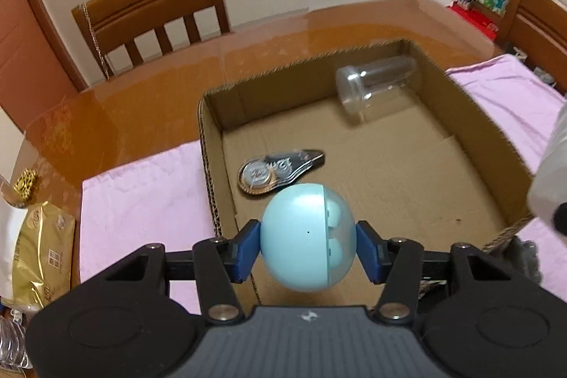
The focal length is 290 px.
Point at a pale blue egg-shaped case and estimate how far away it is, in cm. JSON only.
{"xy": [308, 238], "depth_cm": 13.2}
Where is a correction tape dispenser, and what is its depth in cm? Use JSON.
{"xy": [279, 170], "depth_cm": 27.2}
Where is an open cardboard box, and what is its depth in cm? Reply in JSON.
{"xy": [481, 117], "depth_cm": 23.6}
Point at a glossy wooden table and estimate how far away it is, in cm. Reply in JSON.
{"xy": [156, 79], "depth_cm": 42.7}
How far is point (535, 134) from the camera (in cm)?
30.0
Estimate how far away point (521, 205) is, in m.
0.206
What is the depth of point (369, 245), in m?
0.118
